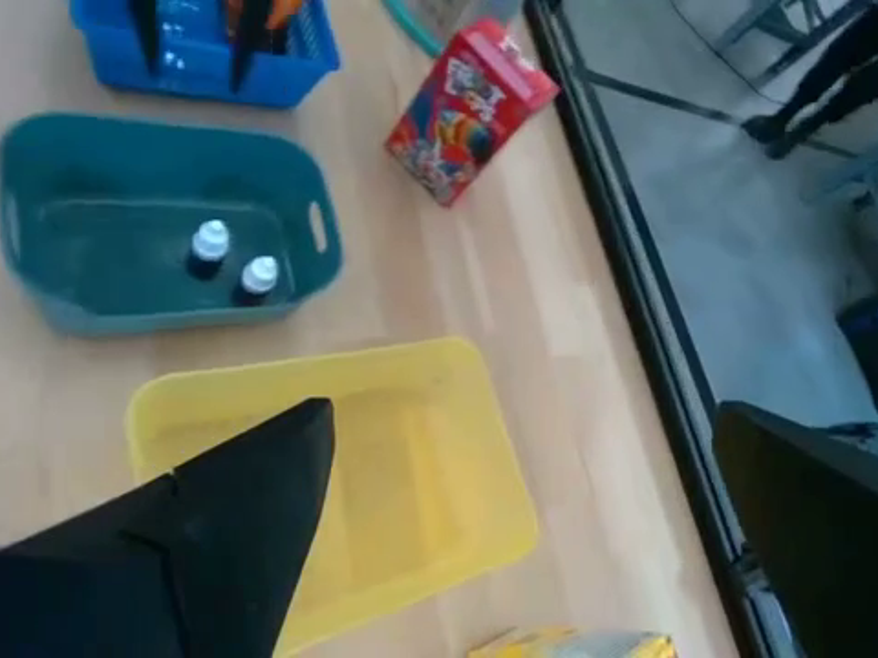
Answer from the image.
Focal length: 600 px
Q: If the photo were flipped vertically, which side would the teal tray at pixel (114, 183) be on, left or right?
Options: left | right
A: left
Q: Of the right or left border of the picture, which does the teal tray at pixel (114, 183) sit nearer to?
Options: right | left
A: left
